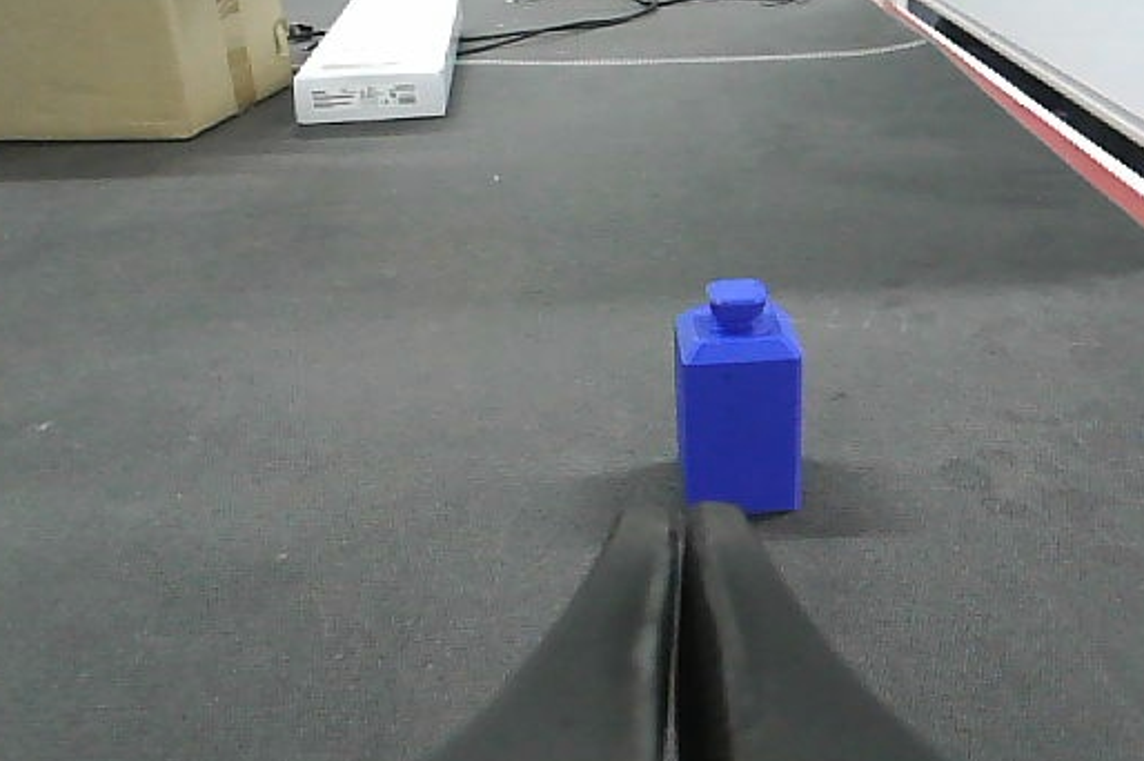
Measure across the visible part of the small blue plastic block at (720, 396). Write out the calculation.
Real size ≈ 4.7 cm
Endpoints: (677, 396), (800, 396)
Apparent size = 800 - 677 = 123 px
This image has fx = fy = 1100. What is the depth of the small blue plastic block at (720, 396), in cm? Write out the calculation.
Distance from the camera = focal length × real size / apparent size = 1100 × 4.7 / 123 = 42.0 cm
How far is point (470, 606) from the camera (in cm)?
40.0
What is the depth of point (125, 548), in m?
0.440
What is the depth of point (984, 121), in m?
1.019
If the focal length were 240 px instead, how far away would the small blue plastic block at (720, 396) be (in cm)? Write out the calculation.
Distance from the camera = focal length × real size / apparent size = 240 × 4.7 / 123 = 9.2 cm
